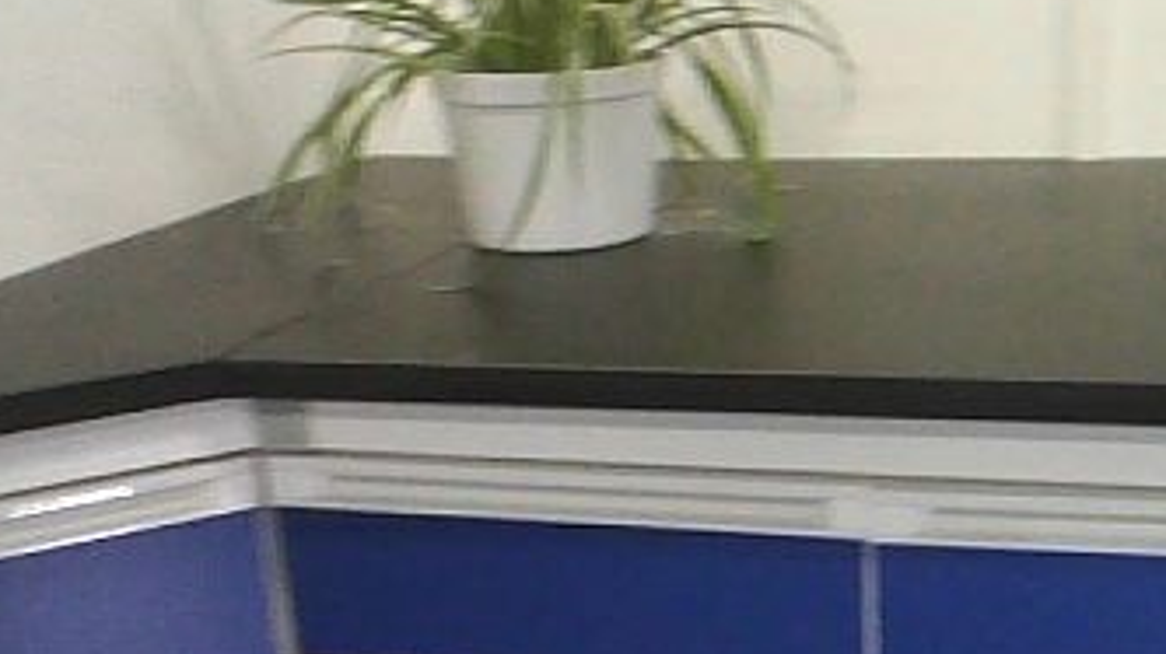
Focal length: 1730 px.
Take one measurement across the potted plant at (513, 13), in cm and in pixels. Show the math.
Real size ≈ 45.8 cm
Edge pixels: (295, 13), (821, 13)
Size in pixels = 821 - 295 = 526 px
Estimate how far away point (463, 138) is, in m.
1.240
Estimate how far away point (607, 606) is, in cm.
105.0
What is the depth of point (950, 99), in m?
1.574
